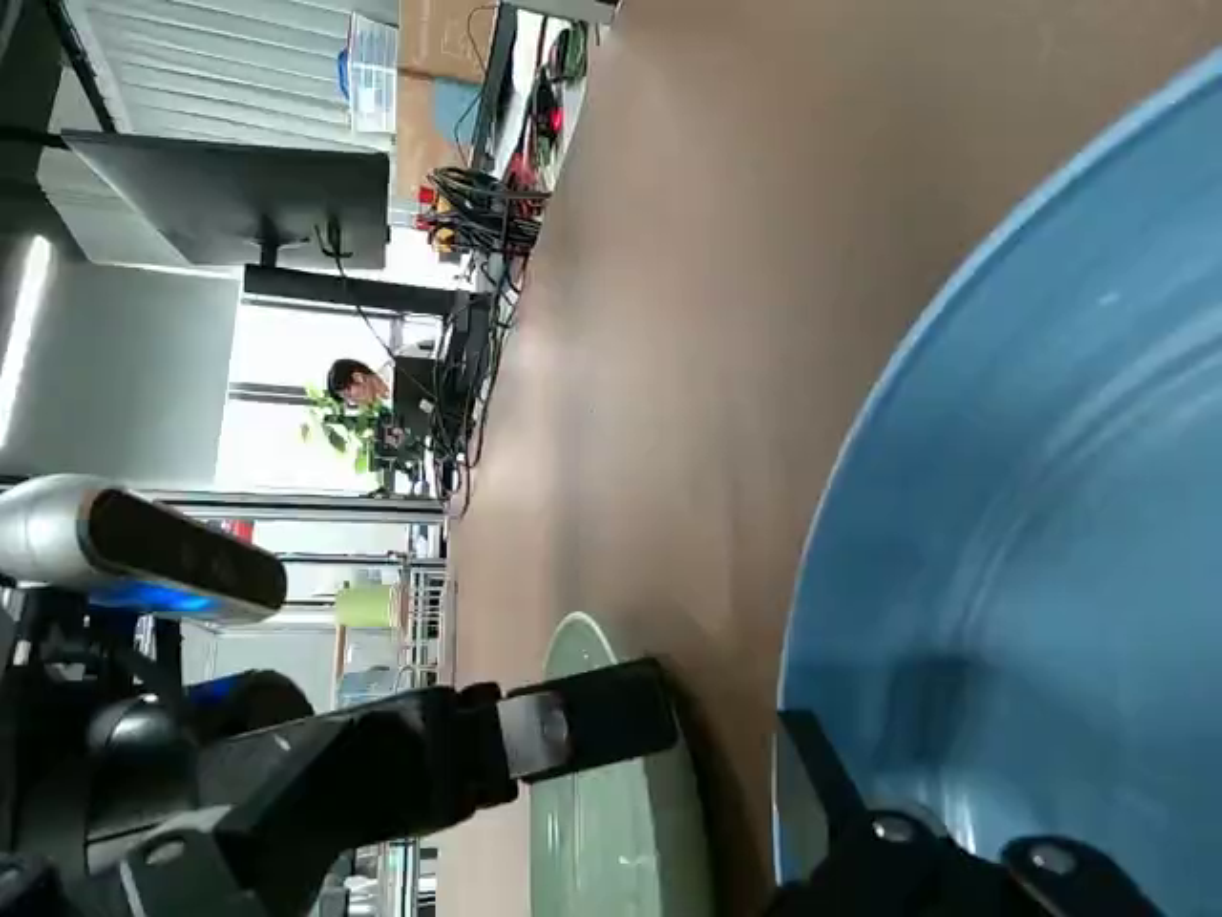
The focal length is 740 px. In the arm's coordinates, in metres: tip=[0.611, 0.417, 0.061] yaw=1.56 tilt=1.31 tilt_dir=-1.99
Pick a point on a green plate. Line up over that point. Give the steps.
Green plate: pixel (617, 831)
Going straight down, the gripper lands at: (840, 713)
Error right in the image ≈ -0.171 m
Error up in the image ≈ -0.056 m
Image right, in the arm's axes = (cos(yaw), sin(yaw)) = (cos(1.56), sin(1.56)) = (0.011, 1.000)
Image up, in the arm's axes = (-sin(yaw), cos(yaw)) = (-1.000, 0.011)
Move = error right * image right + error up * image up = -0.171 * (0.011, 1.000) + (-0.056) * (-1.000, 0.011) = (0.054, -0.172) m
Target = tip + move = (0.611, 0.417) + (0.054, -0.172) = (0.665, 0.245) m
Distance to move = sqrt(0.054^2 + (-0.172)^2) = 0.180 m
Lined up already (within 0.02 m)? 0.180 >= 0.02, so no
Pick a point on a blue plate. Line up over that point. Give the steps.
Blue plate: pixel (1003, 640)
Going straight down, the gripper lands at: (840, 713)
Error right in the image ≈ 0.055 m
Error up in the image ≈ 0.014 m
Image right, in the arm's axes = (cos(yaw), sin(yaw)) = (cos(1.56), sin(1.56)) = (0.011, 1.000)
Image up, in the arm's axes = (-sin(yaw), cos(yaw)) = (-1.000, 0.011)
Move = error right * image right + error up * image up = 0.055 * (0.011, 1.000) + 0.014 * (-1.000, 0.011) = (-0.013, 0.055) m
Target = tip + move = (0.611, 0.417) + (-0.013, 0.055) = (0.598, 0.472) m
Distance to move = sqrt((-0.013)^2 + 0.055^2) = 0.057 m
Lined up already (within 0.02 m)? 0.057 >= 0.02, so no
